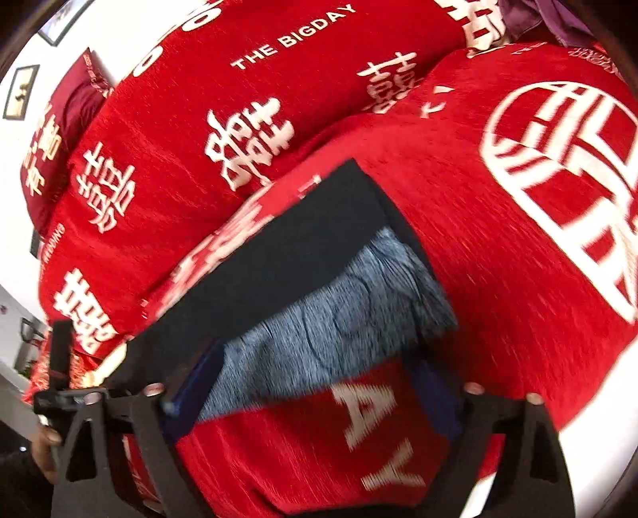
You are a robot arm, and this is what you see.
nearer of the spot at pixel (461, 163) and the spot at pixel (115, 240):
spot at pixel (461, 163)
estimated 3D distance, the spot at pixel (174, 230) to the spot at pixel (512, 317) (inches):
23.6
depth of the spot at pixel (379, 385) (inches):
4.5
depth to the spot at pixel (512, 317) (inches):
3.3
